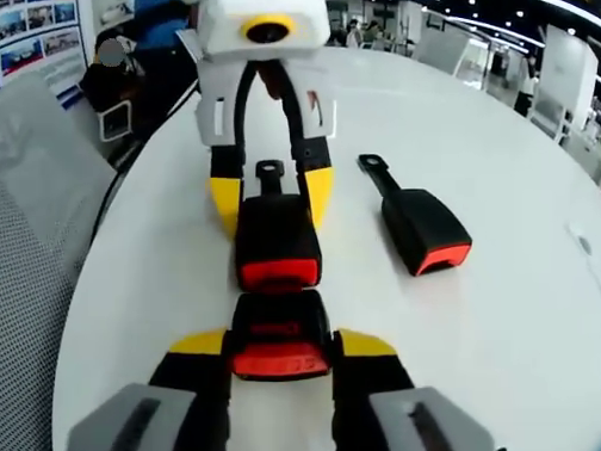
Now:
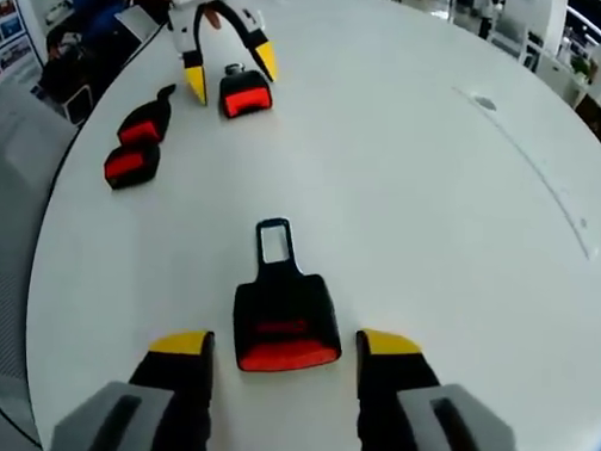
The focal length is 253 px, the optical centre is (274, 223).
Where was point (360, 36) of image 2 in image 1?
[472, 137]
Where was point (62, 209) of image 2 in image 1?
[99, 347]
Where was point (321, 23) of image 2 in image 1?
[423, 105]
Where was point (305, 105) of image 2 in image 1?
[482, 263]
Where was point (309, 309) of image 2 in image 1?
on the gripper
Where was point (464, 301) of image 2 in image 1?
out of view
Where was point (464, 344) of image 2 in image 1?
out of view
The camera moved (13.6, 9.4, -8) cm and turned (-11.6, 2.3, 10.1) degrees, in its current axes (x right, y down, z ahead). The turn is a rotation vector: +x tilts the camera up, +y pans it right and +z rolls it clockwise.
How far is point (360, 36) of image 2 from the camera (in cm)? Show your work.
Same point in image 1: (472, 137)
Lens distortion: too large to triangulate
Depth ≈ 38.3 cm
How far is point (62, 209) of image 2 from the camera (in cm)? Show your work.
Same point in image 1: (99, 347)
Lens distortion: too large to triangulate
Depth ≈ 21.7 cm
